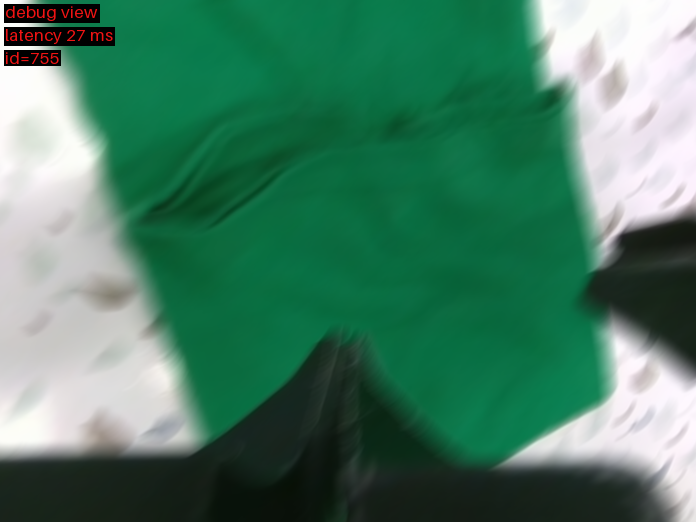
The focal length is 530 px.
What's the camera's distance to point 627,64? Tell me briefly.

Looks like 30.0 cm.

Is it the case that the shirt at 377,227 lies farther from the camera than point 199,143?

Yes.

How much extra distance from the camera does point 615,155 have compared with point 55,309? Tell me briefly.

10.4 cm.

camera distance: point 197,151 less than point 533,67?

Yes.

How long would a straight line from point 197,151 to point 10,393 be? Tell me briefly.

That's roughly 11.3 cm.

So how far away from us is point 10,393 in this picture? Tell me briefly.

Estimated at 19.9 cm.

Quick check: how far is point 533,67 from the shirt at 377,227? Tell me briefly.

It comes to 12.1 cm.

